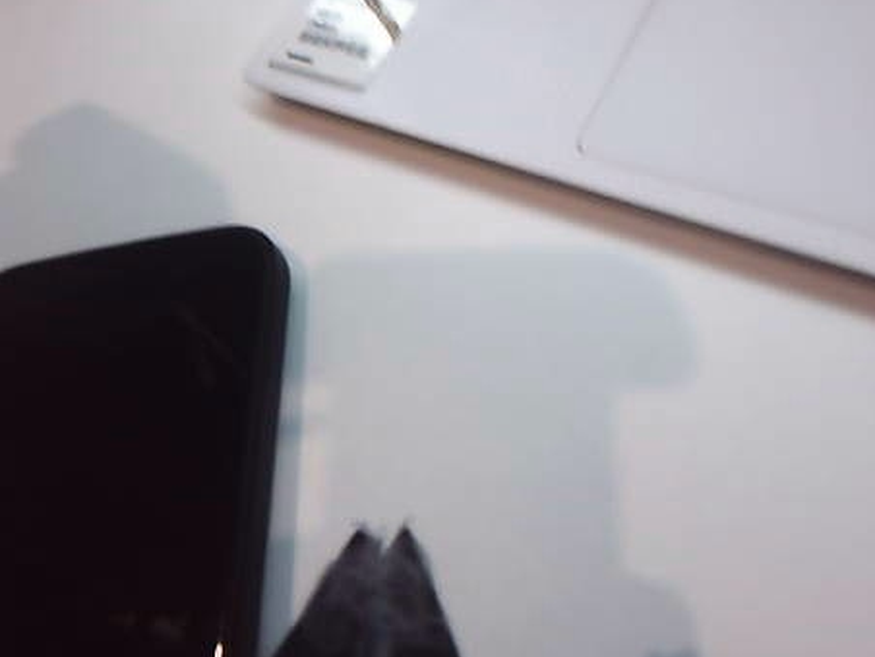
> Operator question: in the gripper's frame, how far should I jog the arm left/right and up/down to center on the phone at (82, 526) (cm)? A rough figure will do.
6 cm left, then 6 cm down
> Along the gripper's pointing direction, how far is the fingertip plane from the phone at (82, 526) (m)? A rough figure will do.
0.05 m
